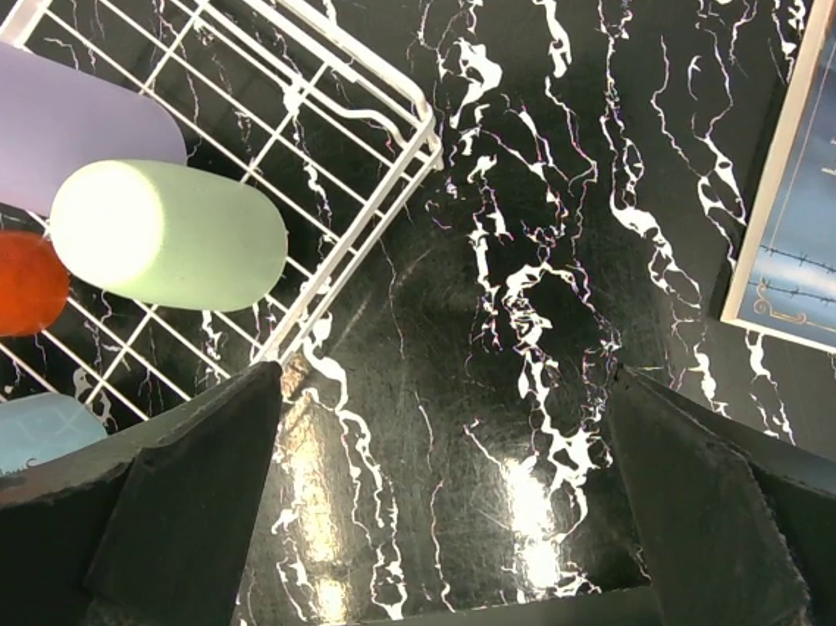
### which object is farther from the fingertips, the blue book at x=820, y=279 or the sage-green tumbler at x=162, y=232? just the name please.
The blue book

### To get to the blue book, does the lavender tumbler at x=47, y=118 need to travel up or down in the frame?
Down

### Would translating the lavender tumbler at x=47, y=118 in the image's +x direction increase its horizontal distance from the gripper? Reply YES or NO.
NO

